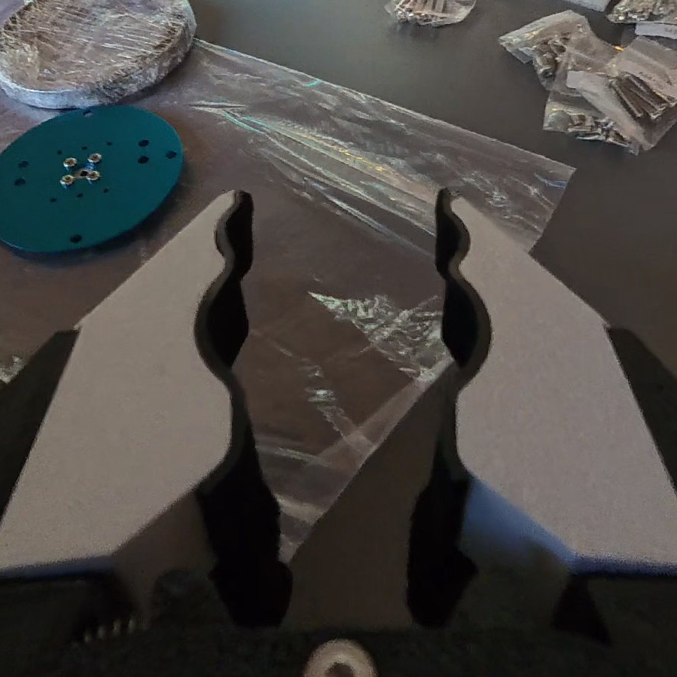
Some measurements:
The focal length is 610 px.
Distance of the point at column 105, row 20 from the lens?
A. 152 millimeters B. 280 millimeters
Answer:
B
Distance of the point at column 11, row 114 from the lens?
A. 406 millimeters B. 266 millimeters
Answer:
B
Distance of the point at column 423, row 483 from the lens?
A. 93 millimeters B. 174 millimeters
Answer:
B
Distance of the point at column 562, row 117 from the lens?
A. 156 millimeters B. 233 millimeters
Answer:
B
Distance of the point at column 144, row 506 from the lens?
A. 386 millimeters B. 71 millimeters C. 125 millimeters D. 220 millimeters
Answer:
B
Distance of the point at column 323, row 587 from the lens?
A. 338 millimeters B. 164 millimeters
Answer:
B
